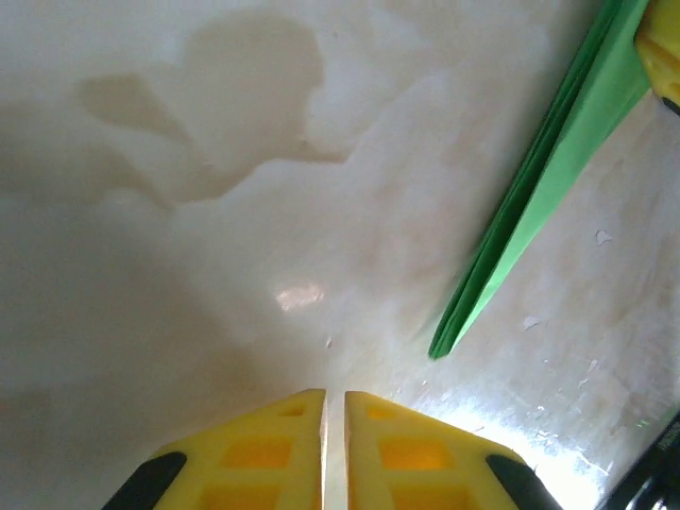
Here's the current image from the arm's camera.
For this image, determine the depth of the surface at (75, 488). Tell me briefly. I'd estimate 6.9 centimetres.
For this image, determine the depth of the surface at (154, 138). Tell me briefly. I'd estimate 6.2 centimetres.
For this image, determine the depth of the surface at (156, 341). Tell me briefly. I'd estimate 7.1 centimetres.
